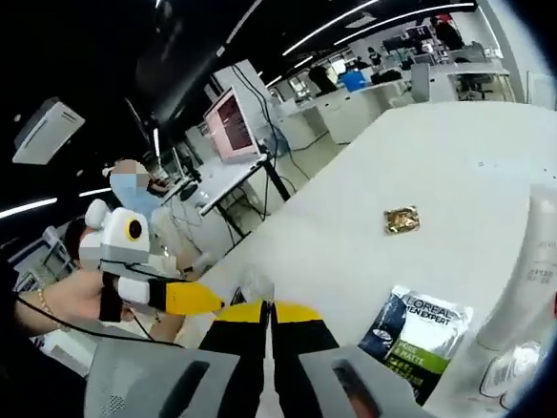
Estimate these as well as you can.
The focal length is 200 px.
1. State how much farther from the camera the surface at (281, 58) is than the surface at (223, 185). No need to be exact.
About 3.5 metres
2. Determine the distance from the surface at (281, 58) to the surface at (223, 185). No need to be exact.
About 5.1 metres
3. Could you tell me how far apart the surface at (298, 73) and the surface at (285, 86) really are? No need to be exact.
About 0.5 metres
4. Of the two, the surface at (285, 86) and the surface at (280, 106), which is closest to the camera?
The surface at (280, 106)
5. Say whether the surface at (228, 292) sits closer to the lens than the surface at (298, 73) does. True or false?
True
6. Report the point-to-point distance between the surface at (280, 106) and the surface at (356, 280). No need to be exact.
About 3.6 metres
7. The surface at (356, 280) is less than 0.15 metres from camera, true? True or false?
False
